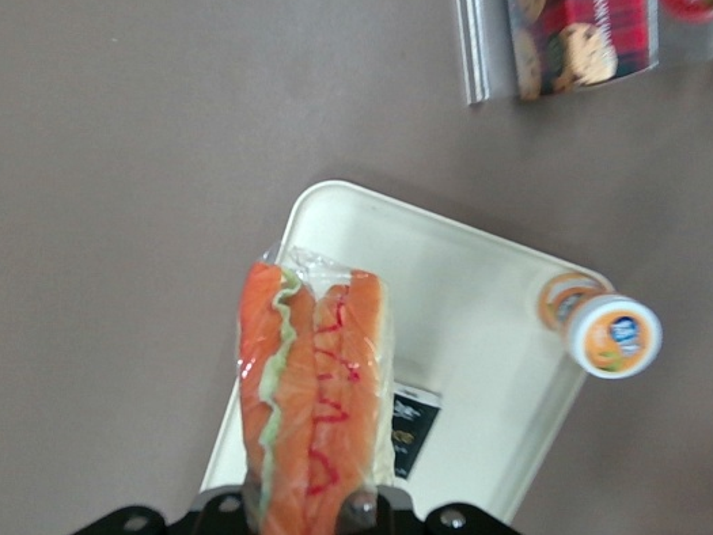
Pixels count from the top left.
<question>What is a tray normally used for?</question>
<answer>A tray is normally used for carrying or holding items such as food.</answer>
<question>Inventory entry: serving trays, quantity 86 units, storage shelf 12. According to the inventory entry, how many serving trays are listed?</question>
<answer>The entry lists 86 units of serving trays.</answer>
<question>Depth of the tray located at column 478, row 314 from the viewer? [centimetres]</question>
<answer>~42 cm</answer>
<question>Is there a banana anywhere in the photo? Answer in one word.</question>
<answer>No</answer>
<question>Camera-to-surface at column 67, row 94 range? [centimetres]</question>
<answer>~38 cm</answer>
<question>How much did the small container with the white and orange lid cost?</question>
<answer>The photo doesn't show its price, so I can't tell.</answer>
